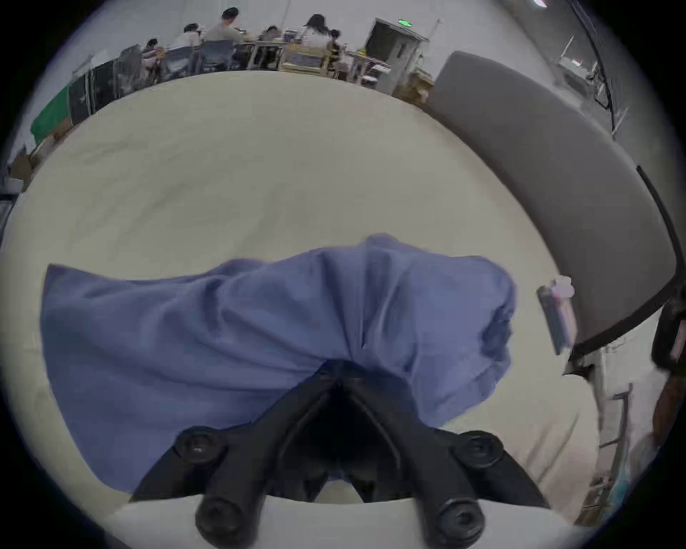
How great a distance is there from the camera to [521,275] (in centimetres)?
27.9

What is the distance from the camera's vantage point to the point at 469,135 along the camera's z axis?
69.4 cm

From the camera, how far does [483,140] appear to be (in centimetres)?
63.6

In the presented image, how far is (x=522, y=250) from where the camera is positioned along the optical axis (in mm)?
318

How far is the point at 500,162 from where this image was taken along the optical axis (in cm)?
59.3

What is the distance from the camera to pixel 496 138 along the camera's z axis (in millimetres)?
567

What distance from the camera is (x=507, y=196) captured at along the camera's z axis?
1.535 ft
